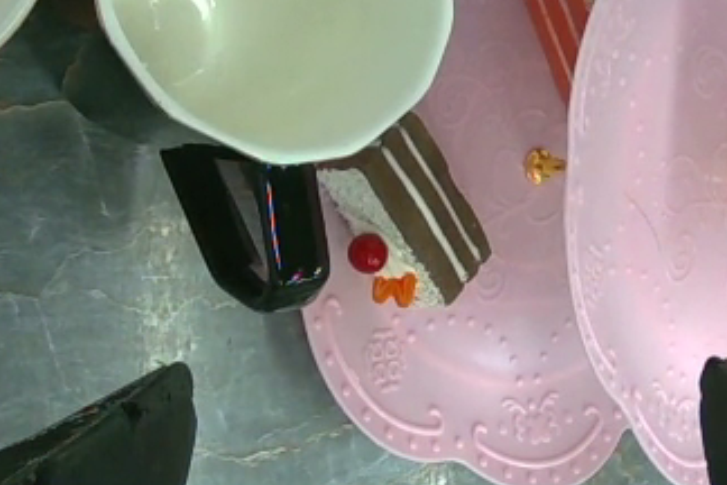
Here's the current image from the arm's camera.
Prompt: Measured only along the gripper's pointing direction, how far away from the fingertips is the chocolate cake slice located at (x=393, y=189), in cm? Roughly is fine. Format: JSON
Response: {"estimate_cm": 13}

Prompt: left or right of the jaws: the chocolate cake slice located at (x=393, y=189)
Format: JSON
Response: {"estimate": "left"}

